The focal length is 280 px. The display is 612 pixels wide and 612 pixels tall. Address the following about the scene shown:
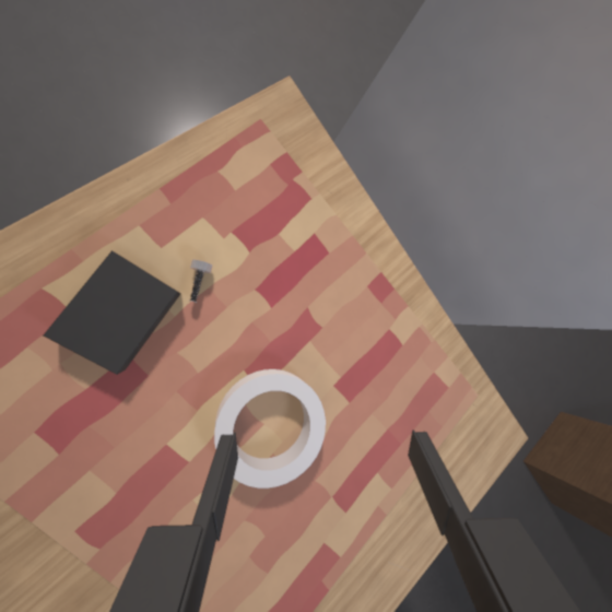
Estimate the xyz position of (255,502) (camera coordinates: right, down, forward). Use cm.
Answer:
(-5.2, 20.1, 29.1)

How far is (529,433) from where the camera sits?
59.64 inches

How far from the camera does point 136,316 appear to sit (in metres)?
0.24

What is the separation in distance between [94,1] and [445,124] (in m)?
1.34

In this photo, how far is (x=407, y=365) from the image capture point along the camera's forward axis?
348 mm

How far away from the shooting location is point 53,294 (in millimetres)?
248

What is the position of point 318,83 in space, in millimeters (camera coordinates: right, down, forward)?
(54, -964, 1232)

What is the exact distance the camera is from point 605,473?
1.24m

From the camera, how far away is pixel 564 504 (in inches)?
56.69

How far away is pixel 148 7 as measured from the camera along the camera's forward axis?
1.05 m

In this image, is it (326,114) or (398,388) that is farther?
(326,114)

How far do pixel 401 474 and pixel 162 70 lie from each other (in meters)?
1.44

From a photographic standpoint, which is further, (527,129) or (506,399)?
(506,399)

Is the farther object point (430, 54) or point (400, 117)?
point (400, 117)

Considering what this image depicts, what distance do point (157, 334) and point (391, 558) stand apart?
36.9cm

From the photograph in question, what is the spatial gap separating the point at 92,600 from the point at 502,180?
28.39 inches

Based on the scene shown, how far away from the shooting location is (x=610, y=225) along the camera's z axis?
0.39 m
